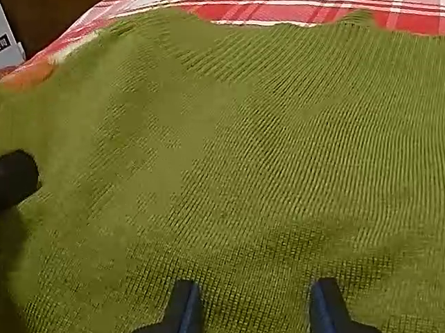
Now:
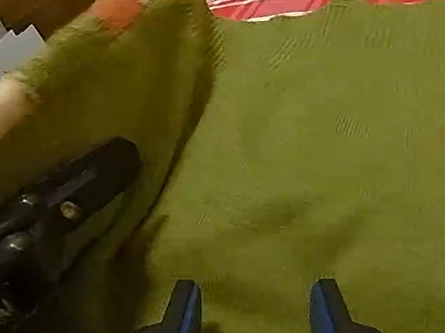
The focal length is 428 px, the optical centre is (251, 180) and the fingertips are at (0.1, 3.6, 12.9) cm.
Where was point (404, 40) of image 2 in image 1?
[421, 73]
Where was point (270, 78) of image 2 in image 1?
[277, 83]
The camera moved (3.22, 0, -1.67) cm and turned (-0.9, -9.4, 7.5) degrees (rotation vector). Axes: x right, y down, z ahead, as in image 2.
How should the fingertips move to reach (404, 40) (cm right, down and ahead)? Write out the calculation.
Same point in image 1: (421, 73)
Lens distortion: large, but it mostly cancels out here
Without the rotation = (421, 73) rotated by (0.9, 9.4, -7.5) degrees = (492, 29)
Disparity in x = 492 - 404 = 88 px
Pixels from centre = 492 - 251 = 241 px
Depth = (focal length × move right - pixels from centre × move ahead) / disparity = (428 × 3.22 - 241 × (-1.67)) / 88 = (1378.16 - (-402.47)) / 88 = 1780.63 / 88 = 20.2 cm
Right of the camera ≈ 7.9 cm
Down from the camera ≈ -7.2 cm
From the fingertips = (right, down, depth) - fingertips = (7.9, -7.2, 20.2) - (0.1, 3.6, 12.9) = (7.8, -10.8, 7.3) cm
Is that point where the fingertips would close? no
